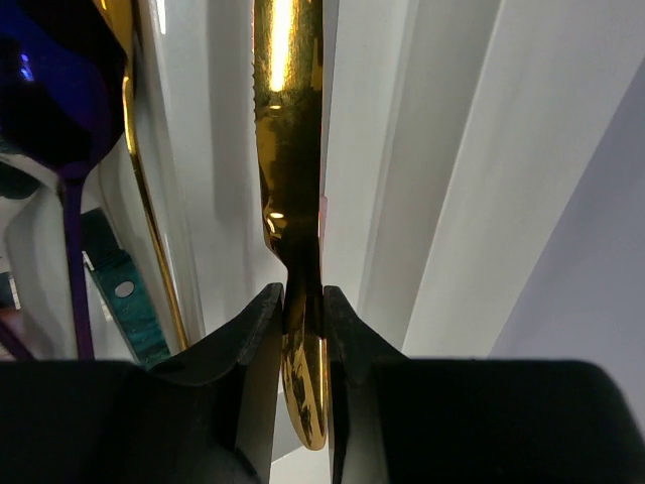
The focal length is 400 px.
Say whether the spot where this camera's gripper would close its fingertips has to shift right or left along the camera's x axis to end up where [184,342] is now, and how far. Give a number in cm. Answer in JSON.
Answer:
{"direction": "left", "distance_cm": 4.9}

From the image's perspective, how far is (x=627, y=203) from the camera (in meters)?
0.303

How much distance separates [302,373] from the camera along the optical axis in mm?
137

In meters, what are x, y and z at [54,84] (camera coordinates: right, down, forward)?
(-0.060, -0.037, 0.089)

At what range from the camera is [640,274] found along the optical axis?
307mm

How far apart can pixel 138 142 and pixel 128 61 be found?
0.91 inches

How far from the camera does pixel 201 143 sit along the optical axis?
12.7cm

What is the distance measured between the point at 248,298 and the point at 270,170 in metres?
0.089

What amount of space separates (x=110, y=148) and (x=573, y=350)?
0.414 metres

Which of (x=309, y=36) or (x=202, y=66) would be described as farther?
(x=202, y=66)

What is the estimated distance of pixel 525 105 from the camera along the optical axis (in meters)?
0.216

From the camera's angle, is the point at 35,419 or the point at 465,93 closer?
the point at 35,419

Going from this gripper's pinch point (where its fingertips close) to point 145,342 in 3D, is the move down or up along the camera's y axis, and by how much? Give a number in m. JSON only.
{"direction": "down", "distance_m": 0.019}

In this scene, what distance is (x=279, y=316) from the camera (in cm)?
13.1

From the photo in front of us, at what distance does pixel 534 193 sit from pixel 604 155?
8.8cm

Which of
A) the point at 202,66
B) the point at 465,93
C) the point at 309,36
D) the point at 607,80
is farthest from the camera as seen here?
the point at 607,80

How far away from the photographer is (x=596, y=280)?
336mm

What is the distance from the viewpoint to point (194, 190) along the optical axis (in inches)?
5.29

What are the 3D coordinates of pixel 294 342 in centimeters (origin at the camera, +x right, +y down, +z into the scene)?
(-0.8, 3.2, 13.3)

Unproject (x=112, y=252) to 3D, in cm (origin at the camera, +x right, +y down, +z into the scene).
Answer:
(-6.5, 0.1, 12.4)

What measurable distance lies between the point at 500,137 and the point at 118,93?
196 mm

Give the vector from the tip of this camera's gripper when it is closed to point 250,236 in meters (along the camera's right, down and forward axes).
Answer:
(-0.022, -0.022, 0.010)

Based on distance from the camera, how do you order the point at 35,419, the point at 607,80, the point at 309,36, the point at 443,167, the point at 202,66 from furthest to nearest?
the point at 607,80 → the point at 443,167 → the point at 202,66 → the point at 309,36 → the point at 35,419

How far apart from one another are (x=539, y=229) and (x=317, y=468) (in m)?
0.274

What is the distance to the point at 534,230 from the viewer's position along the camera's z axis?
1.009 feet

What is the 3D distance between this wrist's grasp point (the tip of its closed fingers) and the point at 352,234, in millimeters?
54

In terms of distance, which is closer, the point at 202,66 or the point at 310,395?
the point at 202,66
